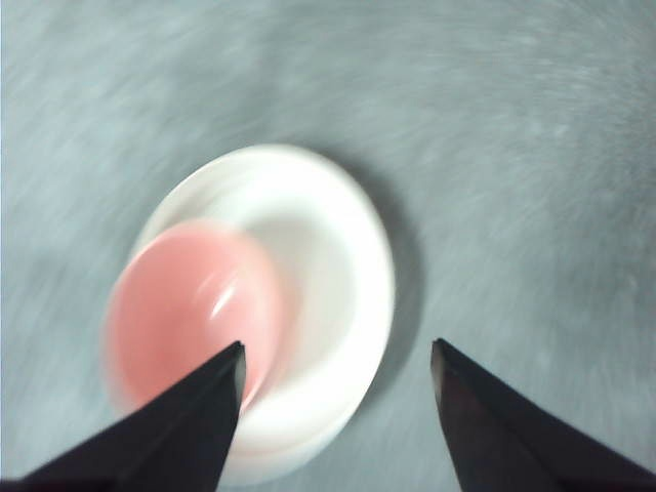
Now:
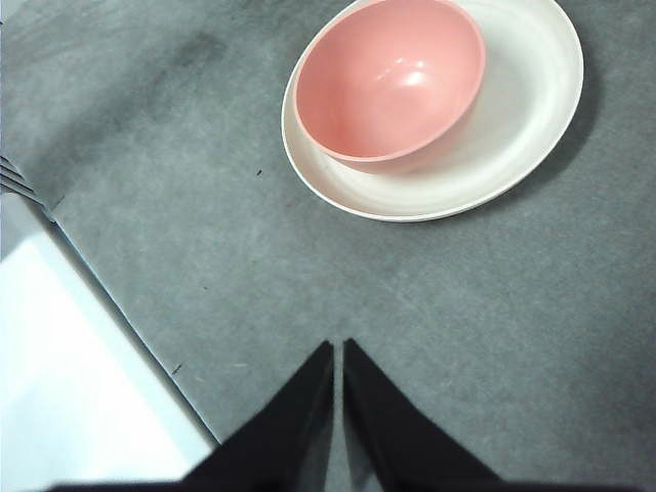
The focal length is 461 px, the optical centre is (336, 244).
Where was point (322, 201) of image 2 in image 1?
hidden
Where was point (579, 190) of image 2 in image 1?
[429, 384]
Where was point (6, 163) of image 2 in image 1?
out of view
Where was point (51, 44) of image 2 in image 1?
out of view
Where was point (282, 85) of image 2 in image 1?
hidden
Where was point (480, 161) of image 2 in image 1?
[323, 371]
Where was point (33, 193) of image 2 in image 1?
out of view
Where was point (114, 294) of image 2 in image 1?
out of view
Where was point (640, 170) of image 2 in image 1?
[481, 348]
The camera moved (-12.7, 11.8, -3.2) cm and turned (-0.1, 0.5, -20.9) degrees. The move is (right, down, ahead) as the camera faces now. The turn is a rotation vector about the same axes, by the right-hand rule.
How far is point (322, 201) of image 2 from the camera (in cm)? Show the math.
Same point in image 1: hidden, so can't triangulate
Depth by eye ≈ 33.7 cm
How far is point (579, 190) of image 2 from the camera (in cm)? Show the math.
Same point in image 1: (429, 384)
Lens distortion: small
Corrected for the turn = (429, 384) rotated by (0.1, -0.5, 20.9) degrees = (369, 406)
Disparity in y = 406 - 190 = 216 px
Pixels from centre = 406 - 244 = 162 px
Depth = (focal length × move down - pixels from centre × move ahead) / disparity = (461 × 11.8 - 162 × (-3.2)) / 216 = (5439.8 - (-518.4)) / 216 = 5958.2 / 216 = 27.6 cm
